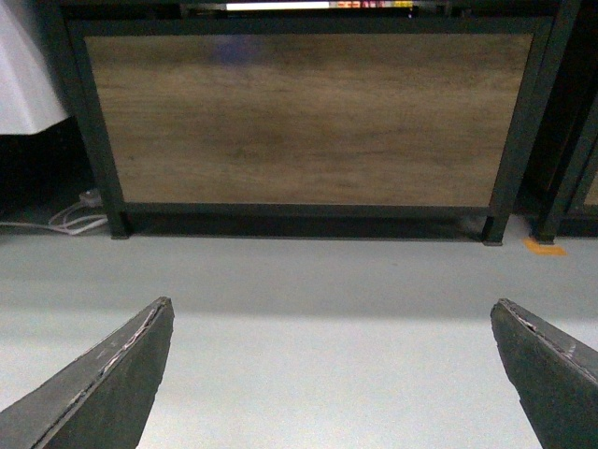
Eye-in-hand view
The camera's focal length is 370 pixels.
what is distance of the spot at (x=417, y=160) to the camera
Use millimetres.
908 mm

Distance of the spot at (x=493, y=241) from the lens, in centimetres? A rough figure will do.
103 cm

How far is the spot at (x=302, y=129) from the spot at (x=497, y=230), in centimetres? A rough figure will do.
60 cm

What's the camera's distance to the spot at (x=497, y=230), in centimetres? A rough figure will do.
101 cm

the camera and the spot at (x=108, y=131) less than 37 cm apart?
no

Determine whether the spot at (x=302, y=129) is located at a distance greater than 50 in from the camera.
no

